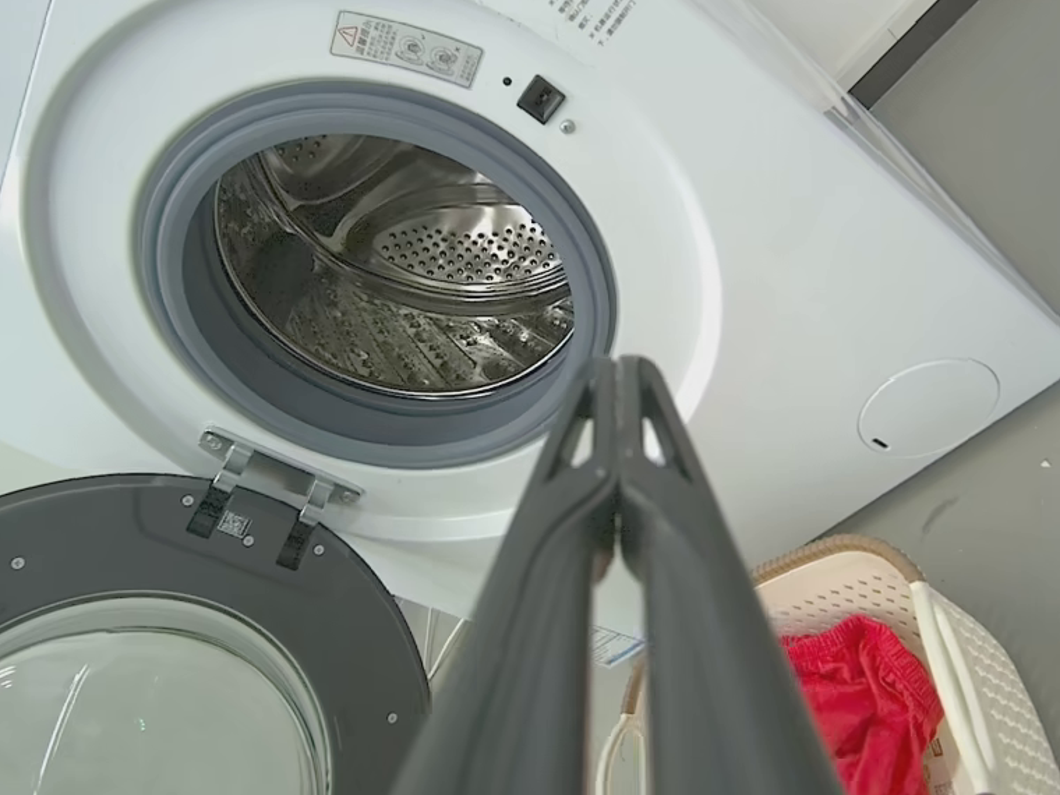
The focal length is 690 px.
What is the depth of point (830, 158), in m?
0.425
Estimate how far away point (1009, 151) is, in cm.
75.4
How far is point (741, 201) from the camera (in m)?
0.441
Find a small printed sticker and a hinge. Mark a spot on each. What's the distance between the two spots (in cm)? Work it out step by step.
Small printed sticker: at (396, 43), depth ≈ 39.6 cm
Hinge: at (260, 473), depth ≈ 60.7 cm
Difference across the image ≈ 34.2 cm
Depth difference = 60.7 − 39.6 = 21.1 cm
Total distance = √(difference across the image² + depth difference²) = √(34.2² + 21.1²) = 40.2 cm
